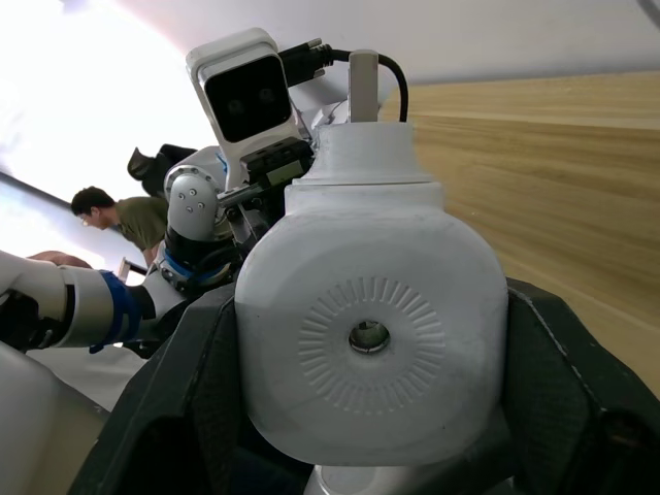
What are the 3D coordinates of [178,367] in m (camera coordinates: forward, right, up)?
(0.065, -0.024, -0.020)

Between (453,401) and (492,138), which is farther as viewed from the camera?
(492,138)

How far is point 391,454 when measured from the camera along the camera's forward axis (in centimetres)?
8.6

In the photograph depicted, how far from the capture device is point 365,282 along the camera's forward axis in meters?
0.08

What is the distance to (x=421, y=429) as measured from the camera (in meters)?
0.09

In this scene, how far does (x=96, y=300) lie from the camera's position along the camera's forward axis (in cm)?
31.1

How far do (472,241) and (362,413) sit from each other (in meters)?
0.04

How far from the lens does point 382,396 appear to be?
85 millimetres

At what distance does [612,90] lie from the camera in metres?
0.38

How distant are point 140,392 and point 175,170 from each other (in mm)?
285

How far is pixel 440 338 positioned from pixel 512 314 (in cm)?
1.6

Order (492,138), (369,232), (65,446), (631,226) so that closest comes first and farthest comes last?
(369,232)
(65,446)
(631,226)
(492,138)

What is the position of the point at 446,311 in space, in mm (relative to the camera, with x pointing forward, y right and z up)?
(81, 23, -13)

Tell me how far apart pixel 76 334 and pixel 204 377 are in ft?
0.95

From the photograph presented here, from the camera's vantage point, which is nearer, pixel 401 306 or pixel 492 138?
pixel 401 306

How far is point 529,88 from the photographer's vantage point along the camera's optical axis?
1.556 feet

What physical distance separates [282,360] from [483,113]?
0.52 metres

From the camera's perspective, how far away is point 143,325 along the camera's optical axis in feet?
1.13

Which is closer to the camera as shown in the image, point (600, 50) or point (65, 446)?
point (65, 446)

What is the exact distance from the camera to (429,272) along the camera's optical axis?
8.0 cm

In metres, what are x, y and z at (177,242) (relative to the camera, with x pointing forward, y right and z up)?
(0.351, -0.132, 0.003)

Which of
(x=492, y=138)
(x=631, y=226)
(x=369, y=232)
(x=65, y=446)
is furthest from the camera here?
(x=492, y=138)

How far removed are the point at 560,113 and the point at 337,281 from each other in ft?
1.45
